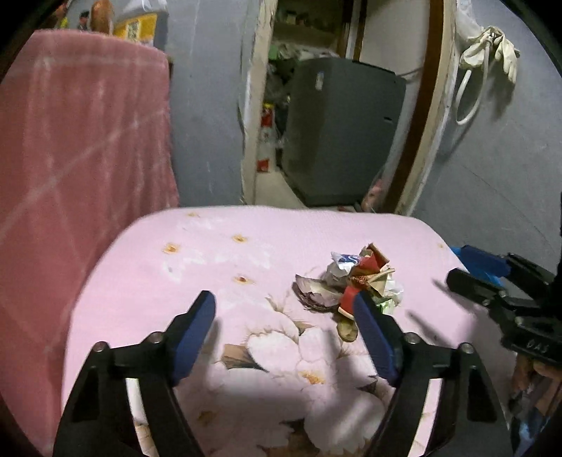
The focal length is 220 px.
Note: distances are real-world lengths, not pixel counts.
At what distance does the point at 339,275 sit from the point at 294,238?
0.284ft

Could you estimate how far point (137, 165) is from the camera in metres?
0.284

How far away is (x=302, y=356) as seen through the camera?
0.131 meters

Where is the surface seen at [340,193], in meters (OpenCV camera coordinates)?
(0.344, -0.255, 1.215)

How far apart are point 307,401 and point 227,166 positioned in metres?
0.616

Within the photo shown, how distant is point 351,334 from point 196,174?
599mm

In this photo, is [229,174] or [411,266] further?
[229,174]

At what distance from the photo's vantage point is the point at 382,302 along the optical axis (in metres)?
0.146

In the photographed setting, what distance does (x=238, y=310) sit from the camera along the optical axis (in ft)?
0.507

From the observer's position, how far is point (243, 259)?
194mm

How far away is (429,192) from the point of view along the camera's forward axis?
818 millimetres

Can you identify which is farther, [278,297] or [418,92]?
[418,92]

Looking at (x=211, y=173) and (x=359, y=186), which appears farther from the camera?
(x=359, y=186)

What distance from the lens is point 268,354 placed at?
0.130 meters

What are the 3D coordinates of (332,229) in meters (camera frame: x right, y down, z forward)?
(0.061, -0.009, 0.257)

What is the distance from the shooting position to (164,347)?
6.3cm

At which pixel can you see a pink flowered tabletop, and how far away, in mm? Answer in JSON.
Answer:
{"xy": [225, 260], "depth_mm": 188}

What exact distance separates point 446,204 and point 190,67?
1073 millimetres

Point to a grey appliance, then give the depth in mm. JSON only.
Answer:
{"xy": [337, 134], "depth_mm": 960}
